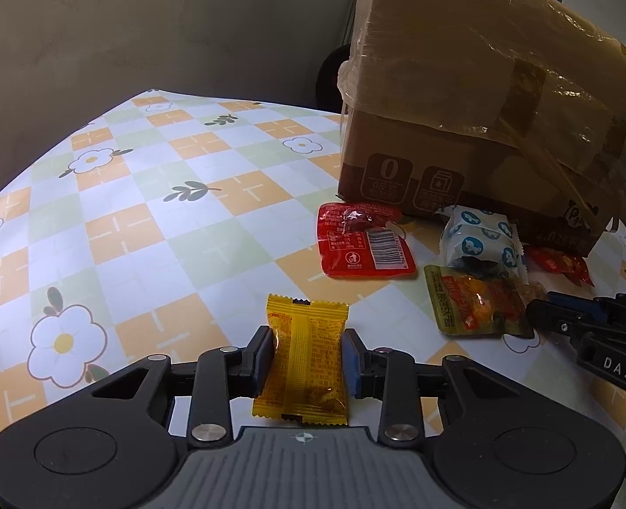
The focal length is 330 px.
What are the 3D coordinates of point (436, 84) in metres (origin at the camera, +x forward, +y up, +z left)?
(0.193, 0.117, -0.086)

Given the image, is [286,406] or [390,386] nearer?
[390,386]

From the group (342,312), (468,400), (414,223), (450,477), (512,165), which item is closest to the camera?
(450,477)

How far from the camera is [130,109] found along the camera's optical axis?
16.61 inches

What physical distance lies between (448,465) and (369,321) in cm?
14.5

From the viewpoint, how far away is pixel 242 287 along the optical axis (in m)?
0.201

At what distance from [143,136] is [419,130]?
1.051ft

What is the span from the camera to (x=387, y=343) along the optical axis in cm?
18.2

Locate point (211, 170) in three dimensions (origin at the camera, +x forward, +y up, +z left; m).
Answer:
(0.301, 0.081, 0.098)

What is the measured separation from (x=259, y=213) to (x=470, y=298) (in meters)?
0.173

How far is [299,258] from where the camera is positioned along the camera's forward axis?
0.226m

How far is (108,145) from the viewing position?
32.7 centimetres

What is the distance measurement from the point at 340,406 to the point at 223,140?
12.55 inches

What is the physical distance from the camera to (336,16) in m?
1.237

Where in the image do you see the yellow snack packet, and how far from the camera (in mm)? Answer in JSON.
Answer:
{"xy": [305, 368], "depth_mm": 140}

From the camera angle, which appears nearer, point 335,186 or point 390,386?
point 390,386

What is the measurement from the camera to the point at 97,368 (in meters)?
0.143

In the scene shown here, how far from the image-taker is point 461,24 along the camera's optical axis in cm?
15.9
